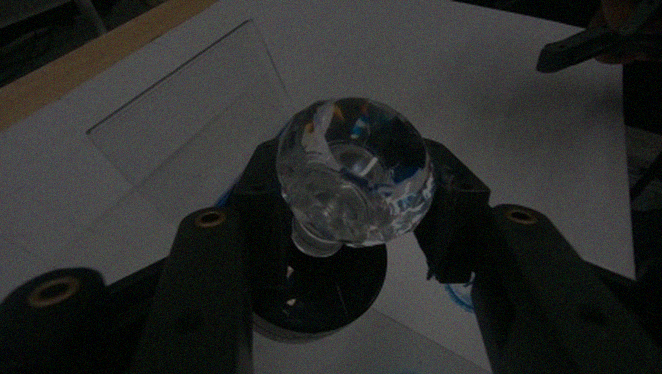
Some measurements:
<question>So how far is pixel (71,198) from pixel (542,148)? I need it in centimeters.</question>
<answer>39 centimeters.</answer>
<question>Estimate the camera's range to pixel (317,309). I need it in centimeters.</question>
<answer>10 centimeters.</answer>
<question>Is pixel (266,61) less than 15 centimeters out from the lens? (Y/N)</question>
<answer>N.</answer>
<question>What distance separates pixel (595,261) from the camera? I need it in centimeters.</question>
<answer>23 centimeters.</answer>
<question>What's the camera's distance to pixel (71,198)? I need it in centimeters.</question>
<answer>25 centimeters.</answer>
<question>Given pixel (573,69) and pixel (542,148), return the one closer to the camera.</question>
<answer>Pixel (542,148).</answer>
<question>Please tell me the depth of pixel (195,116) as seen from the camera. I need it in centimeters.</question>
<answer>22 centimeters.</answer>
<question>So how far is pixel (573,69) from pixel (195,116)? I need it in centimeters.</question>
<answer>40 centimeters.</answer>
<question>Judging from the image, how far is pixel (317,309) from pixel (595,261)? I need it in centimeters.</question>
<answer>23 centimeters.</answer>
